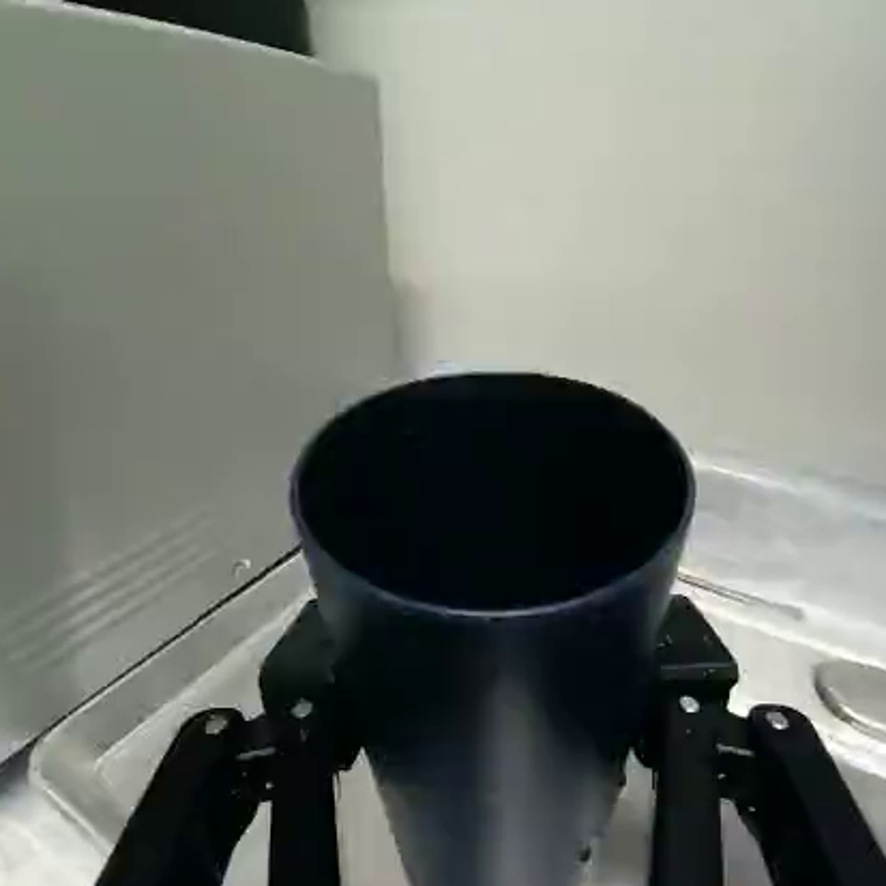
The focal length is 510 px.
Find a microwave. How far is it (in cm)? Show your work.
Position in the image: (63, 378)
Opposite edges: (94, 9), (94, 689)
Size in the image = 689 - 9 = 680 px
True size ≈ 30.1 cm
Distance = focal length × true size / size in the image = 510 × 30.1 / 680 = 22.6 cm
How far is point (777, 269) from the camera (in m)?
0.329
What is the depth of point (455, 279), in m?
0.433
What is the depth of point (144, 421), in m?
0.248
